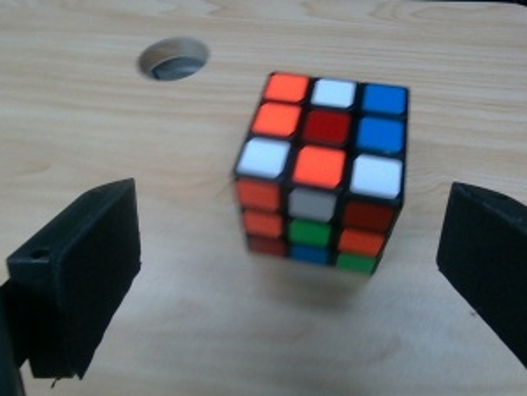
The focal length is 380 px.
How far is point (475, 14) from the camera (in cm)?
26.6
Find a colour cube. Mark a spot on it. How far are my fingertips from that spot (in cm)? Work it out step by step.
Where the fingertips would meet: pixel (280, 206), depth ≈ 11.2 cm
Colour cube: pixel (322, 173), depth ≈ 12.7 cm
Forward = object depth − fingertip depth = 12.7 − 11.2 = 1.5 cm
Right of the fingertips ≈ 1.5 cm
Down from the fingertips ≈ -1.0 cm
Total distance = √(forward² + right² + down²) = √(1.5² + 1.5² + (-1.0)²) = 2.3 cm
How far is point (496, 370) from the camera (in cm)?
13.6
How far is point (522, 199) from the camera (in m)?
0.177
